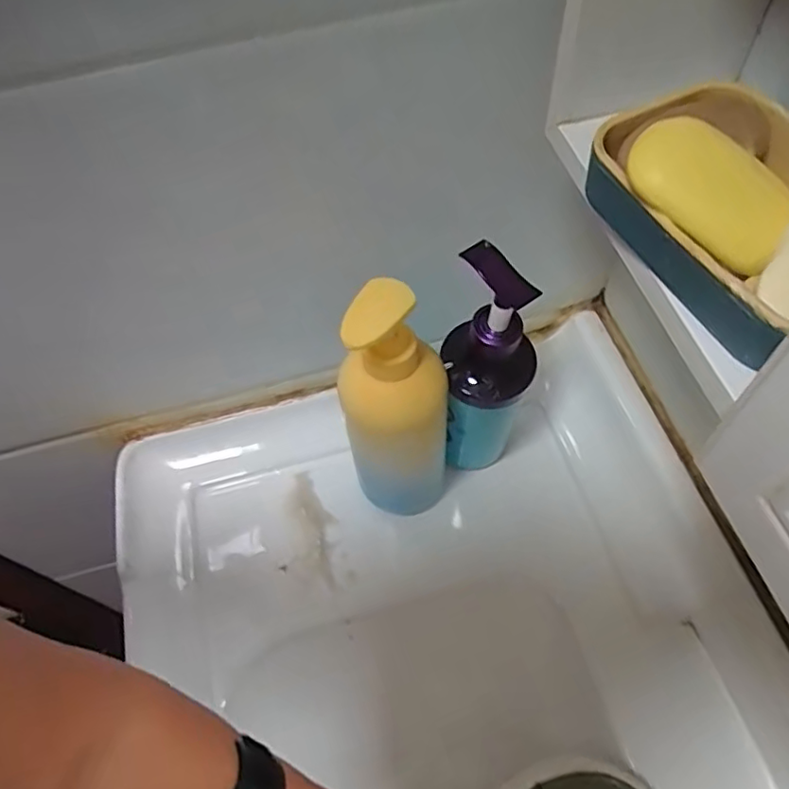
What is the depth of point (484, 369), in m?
0.44
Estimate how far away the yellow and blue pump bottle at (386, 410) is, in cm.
43.6
